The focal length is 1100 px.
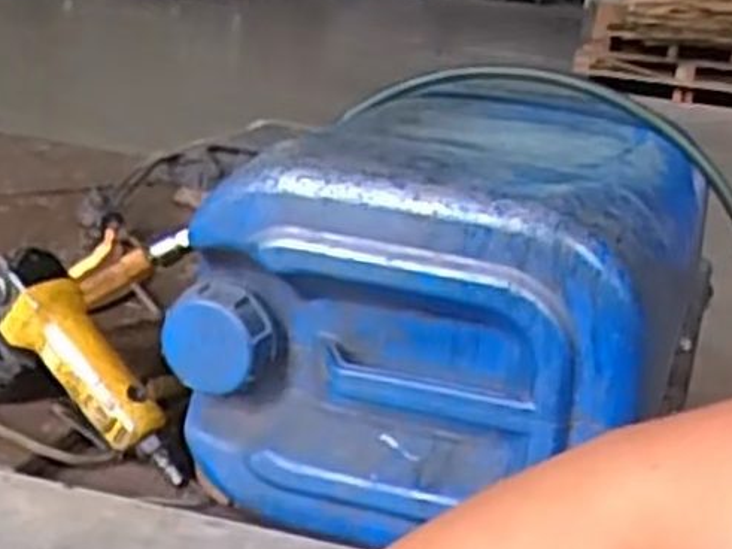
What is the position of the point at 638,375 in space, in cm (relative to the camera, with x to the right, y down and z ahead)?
(15.1, 5.5, 59.7)

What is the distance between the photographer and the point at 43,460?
2.409 ft

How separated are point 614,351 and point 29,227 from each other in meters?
0.848

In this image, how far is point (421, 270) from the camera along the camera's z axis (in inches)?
23.48

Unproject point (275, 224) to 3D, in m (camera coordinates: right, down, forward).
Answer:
(-0.051, -0.028, 0.620)

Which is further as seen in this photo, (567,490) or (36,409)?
(36,409)

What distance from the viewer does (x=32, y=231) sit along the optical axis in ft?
4.109

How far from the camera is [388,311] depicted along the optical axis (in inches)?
25.69

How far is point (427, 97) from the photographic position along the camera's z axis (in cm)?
86.8

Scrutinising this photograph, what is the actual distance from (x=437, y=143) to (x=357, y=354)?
144 mm

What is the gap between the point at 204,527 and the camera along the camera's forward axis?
66.0 cm

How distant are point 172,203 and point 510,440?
853mm

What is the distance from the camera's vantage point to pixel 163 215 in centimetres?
131.6

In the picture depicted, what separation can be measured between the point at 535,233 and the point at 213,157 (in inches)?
35.19

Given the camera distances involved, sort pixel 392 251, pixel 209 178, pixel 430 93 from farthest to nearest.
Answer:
pixel 209 178
pixel 430 93
pixel 392 251

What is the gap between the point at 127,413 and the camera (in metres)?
0.742

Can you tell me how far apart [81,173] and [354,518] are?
3.035ft

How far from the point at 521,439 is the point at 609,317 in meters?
0.085

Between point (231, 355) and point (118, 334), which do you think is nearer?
point (231, 355)

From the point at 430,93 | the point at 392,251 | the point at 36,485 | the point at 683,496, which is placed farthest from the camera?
the point at 430,93

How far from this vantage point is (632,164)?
2.415 feet

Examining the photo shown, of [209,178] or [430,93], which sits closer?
[430,93]

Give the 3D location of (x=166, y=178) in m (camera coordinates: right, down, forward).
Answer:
(-0.259, -0.125, 1.446)
